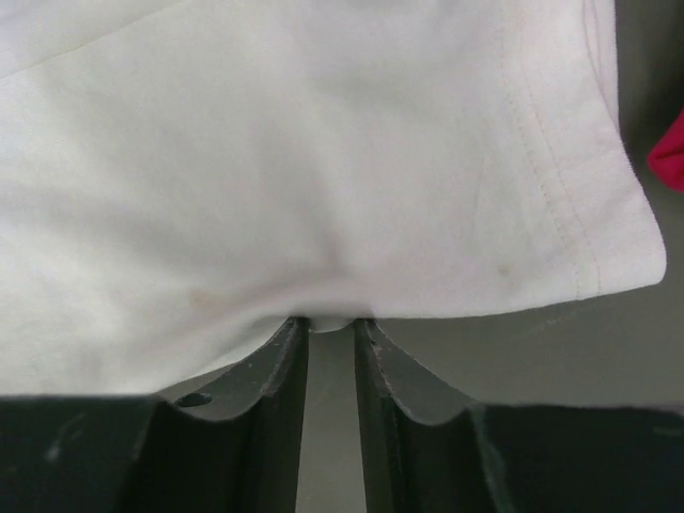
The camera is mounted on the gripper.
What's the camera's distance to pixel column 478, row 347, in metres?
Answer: 0.153
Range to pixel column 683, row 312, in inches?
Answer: 5.9
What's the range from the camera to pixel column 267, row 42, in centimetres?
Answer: 12.4
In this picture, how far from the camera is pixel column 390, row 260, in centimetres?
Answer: 13.8
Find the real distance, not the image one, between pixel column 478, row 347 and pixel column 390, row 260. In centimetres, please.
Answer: 4.9
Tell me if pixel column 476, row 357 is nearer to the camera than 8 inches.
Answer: Yes
